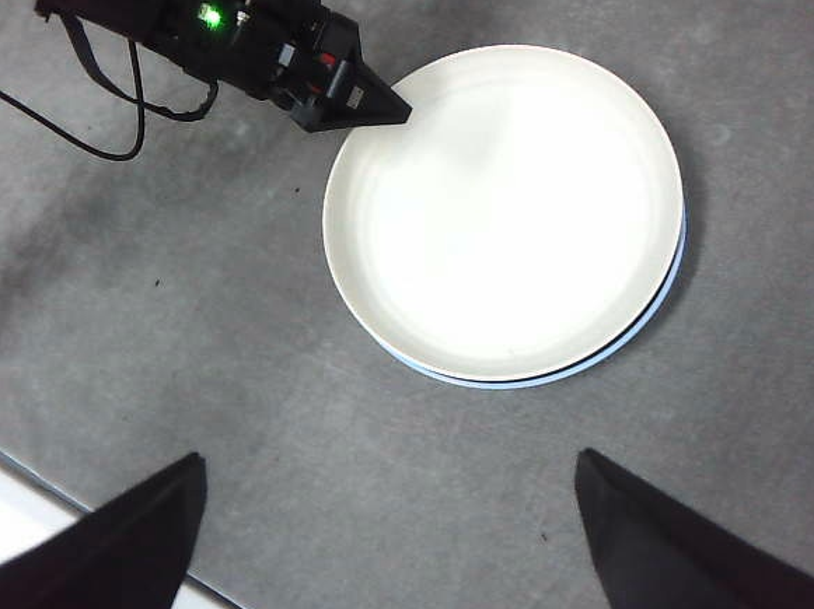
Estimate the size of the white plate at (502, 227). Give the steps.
Real span ≈ 20.7 cm
Edge pixels: (383, 343), (626, 85)
Span in the image = sqrt((626 - 383)^2 + (343 - 85)^2) = 354 px
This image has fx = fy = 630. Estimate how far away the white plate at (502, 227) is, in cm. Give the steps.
Distance from the camera = focal length * real span / span in the image = 630 * 20.7 / 354 = 36.8 cm
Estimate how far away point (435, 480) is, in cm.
35.4
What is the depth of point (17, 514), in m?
0.418
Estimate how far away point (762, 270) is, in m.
0.347
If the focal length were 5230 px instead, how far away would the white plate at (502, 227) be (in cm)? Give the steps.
Distance from the camera = focal length * real span / span in the image = 5230 * 20.7 / 354 = 305.8 cm
